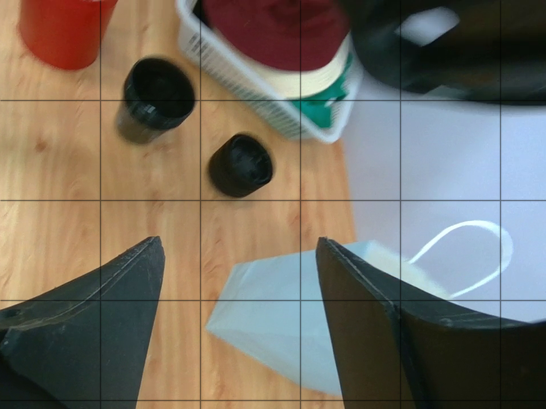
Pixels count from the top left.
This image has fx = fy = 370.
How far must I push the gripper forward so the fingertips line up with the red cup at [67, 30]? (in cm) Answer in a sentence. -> Only counting the approach direction, the red cup at [67, 30] is forward of the fingertip plane by 36.5 centimetres.
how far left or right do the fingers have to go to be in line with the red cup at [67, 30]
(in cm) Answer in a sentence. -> Lining my fingers up with the red cup at [67, 30] takes a sideways move of 21.5 centimetres to the left.
